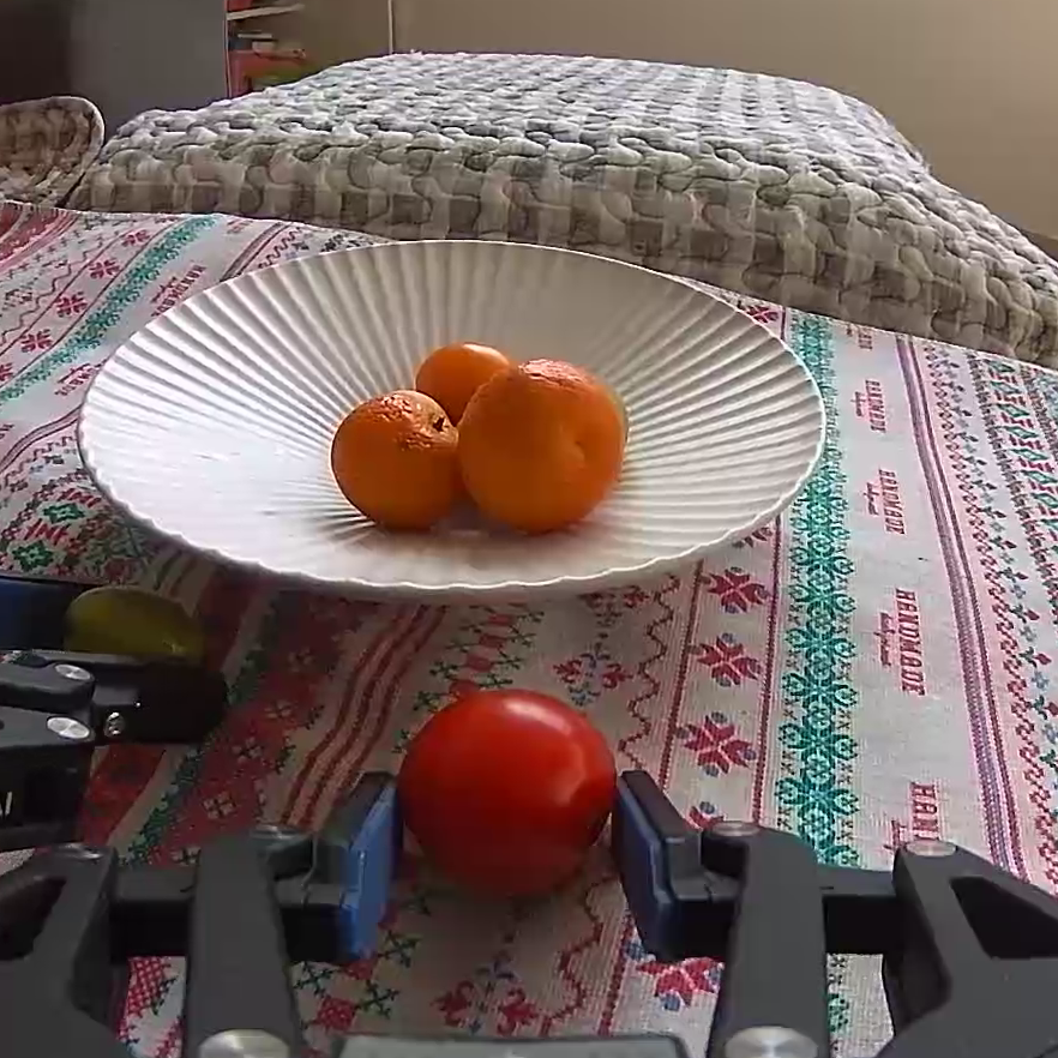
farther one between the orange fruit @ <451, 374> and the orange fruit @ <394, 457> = The orange fruit @ <451, 374>.
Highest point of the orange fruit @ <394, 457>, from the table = 3.8 centimetres.
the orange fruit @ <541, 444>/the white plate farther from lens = The white plate.
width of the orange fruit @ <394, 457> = 3.3 centimetres.
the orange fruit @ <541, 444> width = 4.0 centimetres.
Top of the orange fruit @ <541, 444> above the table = 5.1 centimetres.
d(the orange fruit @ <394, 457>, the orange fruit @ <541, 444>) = 3.9 centimetres.
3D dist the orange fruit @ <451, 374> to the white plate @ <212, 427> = 7.3 centimetres.
